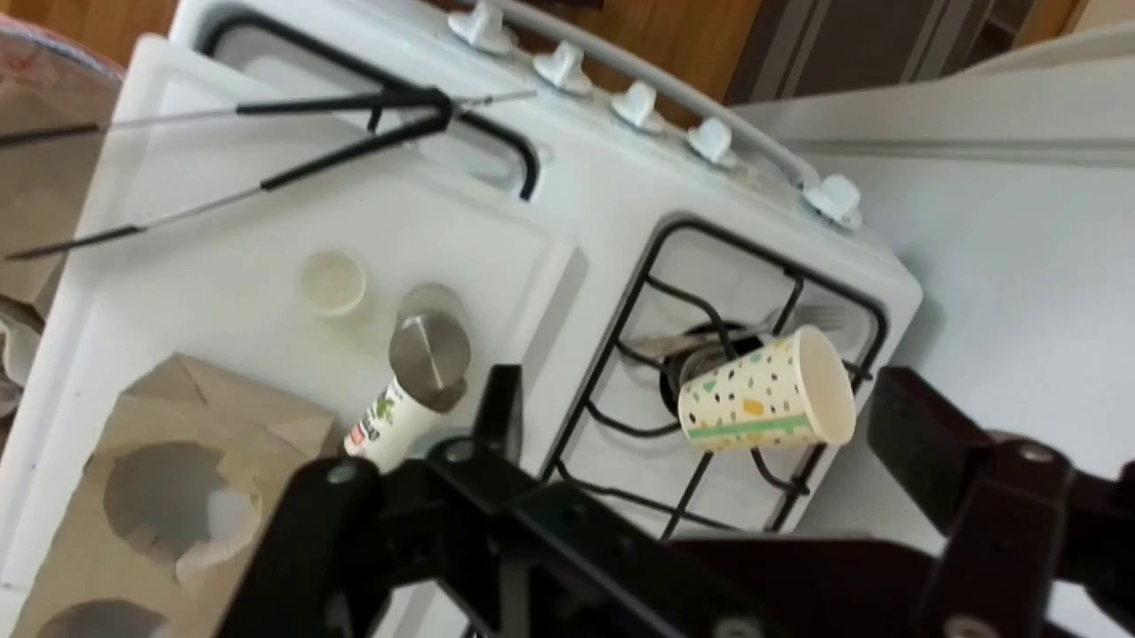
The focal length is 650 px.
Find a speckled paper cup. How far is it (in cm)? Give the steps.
Position in the image: (754, 394)
Endpoints: (678, 393), (851, 384)
Size in the image = √((851 − 678)² + (393 − 384)²) = 173 px
Physical size ≈ 12.8 cm
Depth = focal length × physical size / size in the image = 650 × 12.8 / 173 = 48.1 cm
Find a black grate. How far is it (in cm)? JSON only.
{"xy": [612, 349], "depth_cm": 52.6}
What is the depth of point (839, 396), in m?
0.47
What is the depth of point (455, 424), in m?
0.48
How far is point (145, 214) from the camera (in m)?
0.40
